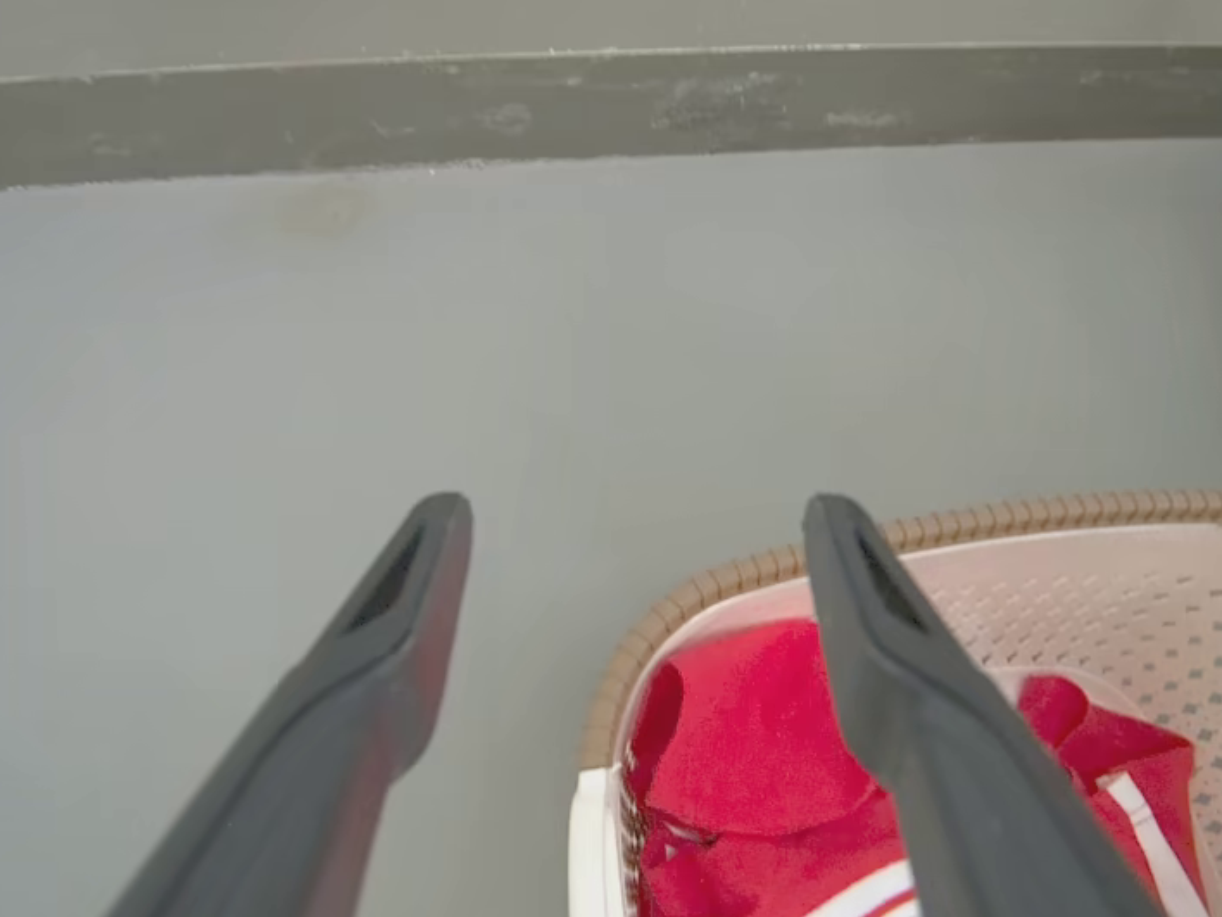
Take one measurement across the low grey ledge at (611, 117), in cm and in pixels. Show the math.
Real size ≈ 6.0 cm
Edges: (609, 54), (613, 154)
Apparent size = √((613 − 609)² + (154 − 54)²) = 100 px
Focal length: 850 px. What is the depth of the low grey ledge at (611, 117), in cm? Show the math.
Depth = focal length × real size / apparent size = 850 × 6.0 / 100 = 51.0 cm
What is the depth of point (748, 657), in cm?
27.7
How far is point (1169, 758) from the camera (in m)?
0.347
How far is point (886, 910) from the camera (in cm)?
25.7
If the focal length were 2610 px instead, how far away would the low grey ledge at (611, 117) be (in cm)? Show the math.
Depth = focal length × real size / apparent size = 2610 × 6.0 / 100 = 156.6 cm
